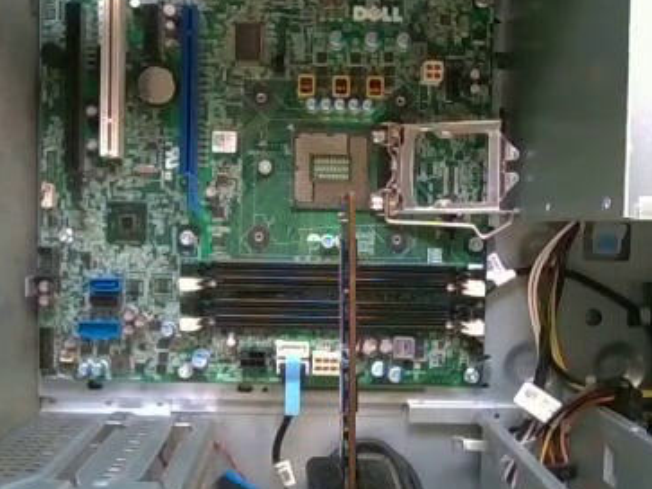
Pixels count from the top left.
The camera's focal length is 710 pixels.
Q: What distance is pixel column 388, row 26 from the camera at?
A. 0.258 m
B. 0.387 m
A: B. 0.387 m
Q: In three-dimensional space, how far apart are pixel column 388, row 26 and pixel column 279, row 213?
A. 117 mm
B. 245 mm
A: A. 117 mm
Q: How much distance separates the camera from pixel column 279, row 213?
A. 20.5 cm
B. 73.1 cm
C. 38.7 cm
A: C. 38.7 cm
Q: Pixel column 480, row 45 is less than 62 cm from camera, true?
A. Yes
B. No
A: A. Yes
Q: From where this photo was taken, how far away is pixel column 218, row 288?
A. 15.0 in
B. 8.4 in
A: A. 15.0 in
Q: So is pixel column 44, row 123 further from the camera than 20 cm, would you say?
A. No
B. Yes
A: B. Yes
